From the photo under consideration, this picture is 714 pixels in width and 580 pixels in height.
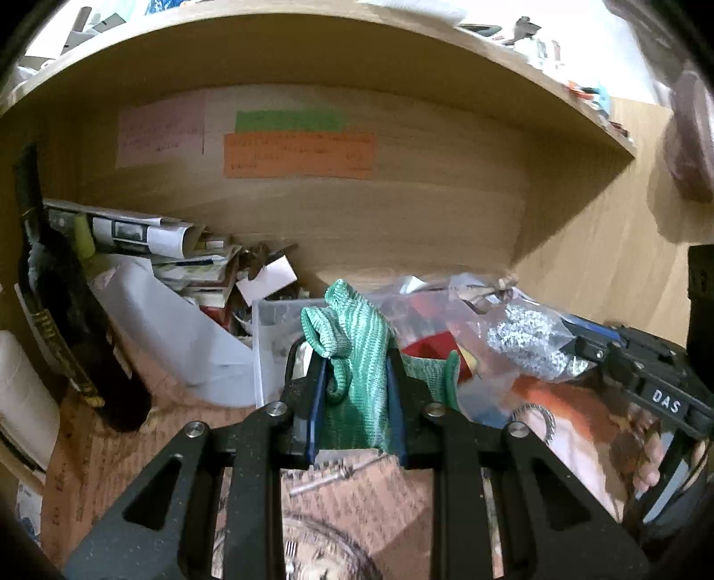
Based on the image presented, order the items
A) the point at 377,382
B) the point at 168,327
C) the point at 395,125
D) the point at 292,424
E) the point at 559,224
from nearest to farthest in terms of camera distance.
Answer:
the point at 292,424 < the point at 377,382 < the point at 168,327 < the point at 395,125 < the point at 559,224

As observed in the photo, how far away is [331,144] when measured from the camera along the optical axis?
0.327 metres

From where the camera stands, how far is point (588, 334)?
0.134 metres

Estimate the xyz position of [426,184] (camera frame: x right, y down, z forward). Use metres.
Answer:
(0.105, -0.160, 0.387)

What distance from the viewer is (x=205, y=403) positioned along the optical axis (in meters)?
0.217

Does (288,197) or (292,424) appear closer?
(292,424)

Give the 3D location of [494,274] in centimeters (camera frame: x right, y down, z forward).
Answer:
(28.0, -2.9, 51.2)

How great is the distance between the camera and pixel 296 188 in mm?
346

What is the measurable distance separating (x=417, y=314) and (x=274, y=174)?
0.279m

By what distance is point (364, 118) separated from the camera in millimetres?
317

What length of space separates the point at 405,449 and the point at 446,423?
0.047 feet

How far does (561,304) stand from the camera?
1.255 ft

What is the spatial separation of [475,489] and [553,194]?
505 mm

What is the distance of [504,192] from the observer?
423mm

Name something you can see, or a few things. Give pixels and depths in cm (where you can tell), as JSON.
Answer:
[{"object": "clear plastic bin", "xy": [268, 353]}, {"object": "bag", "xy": [522, 339], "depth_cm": 14.5}, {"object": "green knitted cloth", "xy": [362, 353], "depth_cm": 11.1}, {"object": "dark bottle", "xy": [67, 312]}]

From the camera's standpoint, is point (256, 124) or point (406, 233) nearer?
point (256, 124)

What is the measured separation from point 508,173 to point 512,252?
16.7 centimetres

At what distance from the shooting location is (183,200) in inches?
12.08
